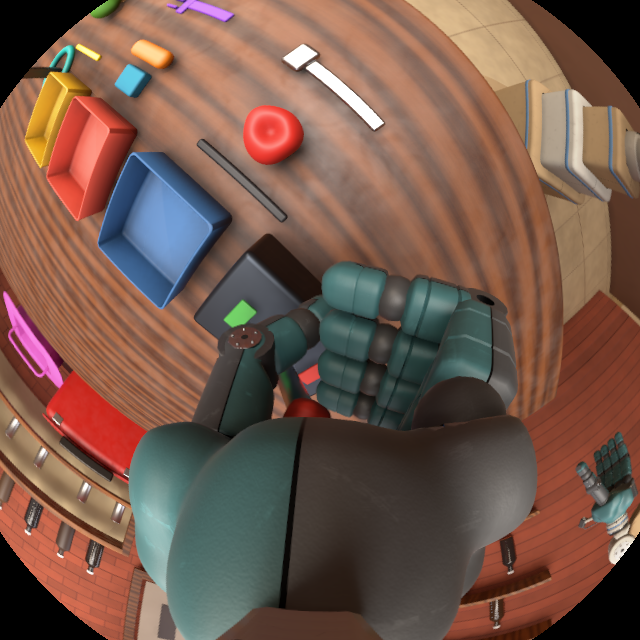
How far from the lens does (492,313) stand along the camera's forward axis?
2.87 inches

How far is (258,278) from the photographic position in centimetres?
17.7

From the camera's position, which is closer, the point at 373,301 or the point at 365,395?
the point at 373,301

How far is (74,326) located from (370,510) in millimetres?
674

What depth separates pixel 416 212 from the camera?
7.93 inches

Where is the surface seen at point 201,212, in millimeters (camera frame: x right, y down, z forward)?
(-103, -93, 168)

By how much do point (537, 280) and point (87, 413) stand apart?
1.453m

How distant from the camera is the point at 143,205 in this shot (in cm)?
19.7

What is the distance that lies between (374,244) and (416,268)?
0.183 ft

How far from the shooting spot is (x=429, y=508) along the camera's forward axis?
0.069ft

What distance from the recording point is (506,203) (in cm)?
17.8

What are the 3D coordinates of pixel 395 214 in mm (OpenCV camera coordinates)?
(75, -105, 205)

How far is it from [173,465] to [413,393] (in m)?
0.116

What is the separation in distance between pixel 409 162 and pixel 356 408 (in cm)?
22.0

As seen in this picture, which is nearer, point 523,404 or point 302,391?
point 302,391

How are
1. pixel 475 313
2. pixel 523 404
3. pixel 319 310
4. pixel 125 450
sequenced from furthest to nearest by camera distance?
1. pixel 125 450
2. pixel 523 404
3. pixel 319 310
4. pixel 475 313

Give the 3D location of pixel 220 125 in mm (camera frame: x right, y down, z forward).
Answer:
(-98, -192, 156)

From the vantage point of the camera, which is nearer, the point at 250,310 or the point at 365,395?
the point at 365,395

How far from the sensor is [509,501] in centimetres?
2.1

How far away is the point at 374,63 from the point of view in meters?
0.114

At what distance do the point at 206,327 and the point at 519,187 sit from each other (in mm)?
379

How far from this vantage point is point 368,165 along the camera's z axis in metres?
0.180

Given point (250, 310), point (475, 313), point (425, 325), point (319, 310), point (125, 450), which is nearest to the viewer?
point (475, 313)
